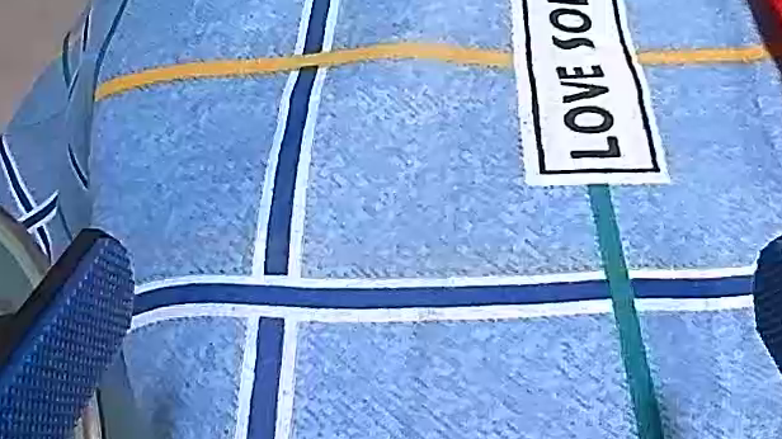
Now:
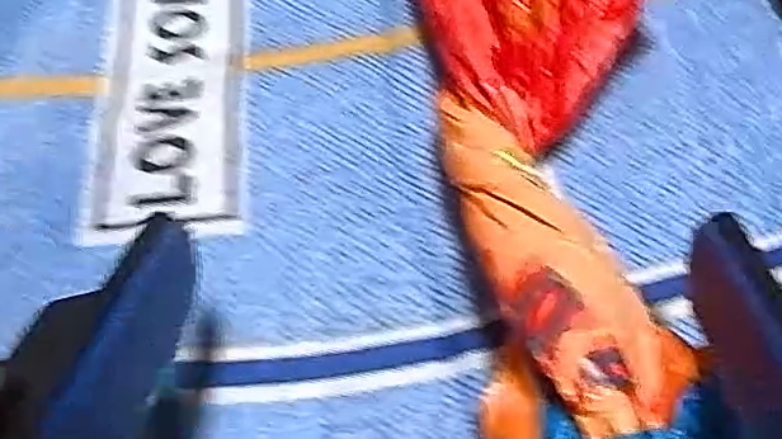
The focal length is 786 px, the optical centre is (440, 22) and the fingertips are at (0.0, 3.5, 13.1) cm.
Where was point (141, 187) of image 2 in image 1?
[574, 143]
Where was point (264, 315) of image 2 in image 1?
[694, 245]
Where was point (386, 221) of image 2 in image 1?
[771, 182]
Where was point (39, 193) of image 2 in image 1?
[477, 141]
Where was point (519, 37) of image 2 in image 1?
out of view
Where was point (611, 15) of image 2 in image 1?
out of view
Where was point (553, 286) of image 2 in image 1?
out of view
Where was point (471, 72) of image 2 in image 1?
out of view
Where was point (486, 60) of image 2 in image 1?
out of view
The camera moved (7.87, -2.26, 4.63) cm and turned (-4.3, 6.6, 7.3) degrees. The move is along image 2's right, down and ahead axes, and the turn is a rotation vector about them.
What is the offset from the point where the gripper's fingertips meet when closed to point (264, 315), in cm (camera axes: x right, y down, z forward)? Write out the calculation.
In image 1: (694, 245)
Lens distortion: too large to triangulate
Depth by eye ~ 13.9 cm
Right of the camera ~ -3.3 cm
Down from the camera ~ 5.6 cm
From the fingertips = (right, down, depth) - fingertips = (-3.3, 5.6, 13.9) - (0.0, 3.5, 13.1) = (-3.3, 2.1, 0.8) cm
If I closed now, would that point be between the fingertips? no
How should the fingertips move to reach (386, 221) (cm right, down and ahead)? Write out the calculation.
In image 1: (771, 182)
Lens distortion: too large to triangulate
Depth by eye ~ 15.4 cm
Right of the camera = (x - centre x) * depth / focal length = (386 - 440) * 15.4 / 786 = -1.1 cm
Down from the camera = (y - centre y) * depth / focal length = (221 - 22) * 15.4 / 786 = 3.9 cm
From the fingertips = (right, down, depth) - fingertips = (-1.1, 3.9, 15.4) - (0.0, 3.5, 13.1) = (-1.1, 0.4, 2.3) cm
If I closed now, would that point be between the fingertips? no
